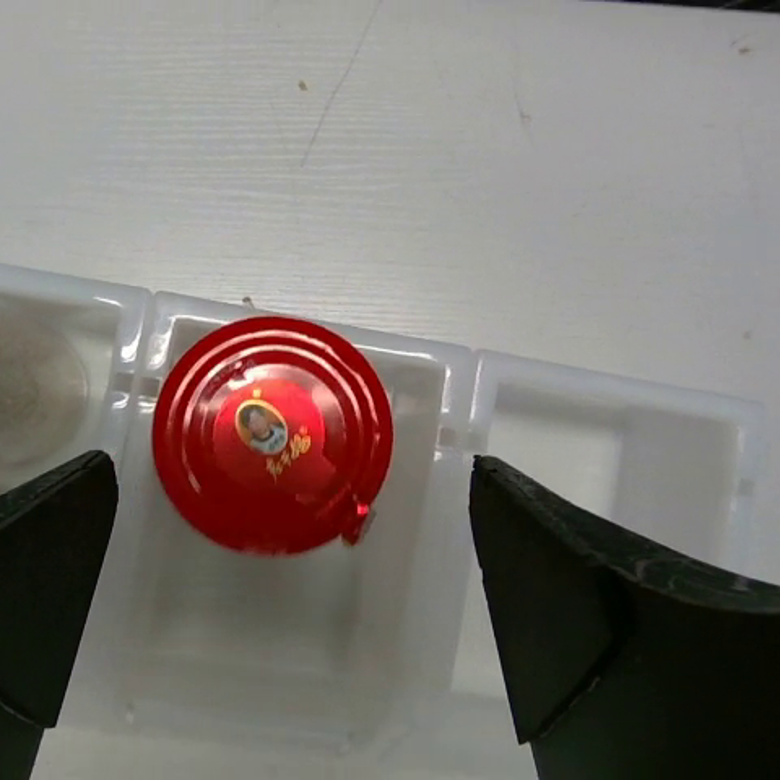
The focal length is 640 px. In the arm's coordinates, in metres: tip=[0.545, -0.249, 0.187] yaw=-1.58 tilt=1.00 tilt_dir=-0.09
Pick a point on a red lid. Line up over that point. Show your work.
Red lid: pixel (272, 431)
Going straight down, the gripper lands at: (283, 467)
Error right in the image ≈ -0.003 m
Error up in the image ≈ 0.009 m
Image right, in the arm's axes = (cos(yaw), sin(yaw)) = (cos(-1.58), sin(-1.58)) = (-0.009, -1.000)
Image up, in the arm's axes = (-sin(yaw), cos(yaw)) = (1.000, -0.009)
Move = error right · image right + error up · image up = -0.003 · (-0.009, -1.000) + 0.009 · (1.000, -0.009) = (0.009, 0.003) m
New position = tip + move = (0.545, -0.249) + (0.009, 0.003) = (0.554, -0.246) m
Distance to move = √(0.009² + 0.003²) = 0.009 m
Lined up already (within 0.02 m)? 0.009 < 0.02, so yes
